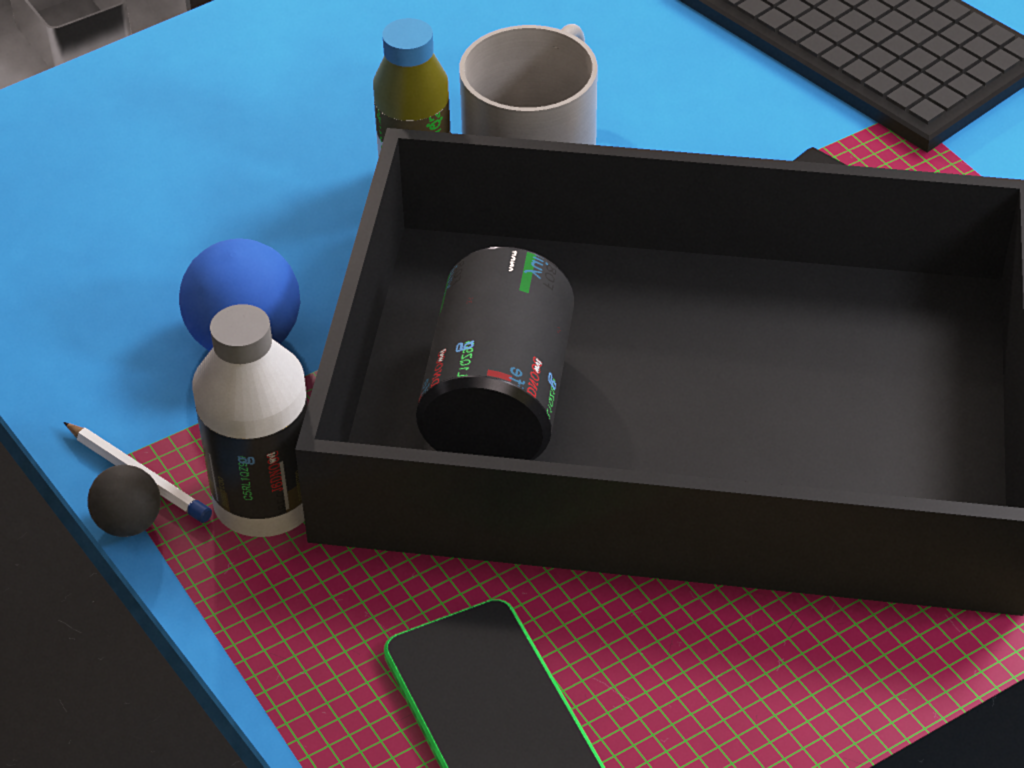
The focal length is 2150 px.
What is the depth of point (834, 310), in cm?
127.2
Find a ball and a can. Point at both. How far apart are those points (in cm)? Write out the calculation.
Ball: at (238, 284), depth ≈ 120.7 cm
Can: at (497, 356), depth ≈ 114.7 cm
Gap in the image plane ≈ 15.2 cm
Depth gap = 120.7 - 114.7 = 6.0 cm
Distance = √(gap in the image plane² + depth gap²) = √(15.2² + 6.0²) = 16.3 cm
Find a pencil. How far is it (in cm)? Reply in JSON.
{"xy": [124, 459], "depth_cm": 119.1}
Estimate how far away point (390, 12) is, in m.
1.486
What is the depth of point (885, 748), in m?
1.063
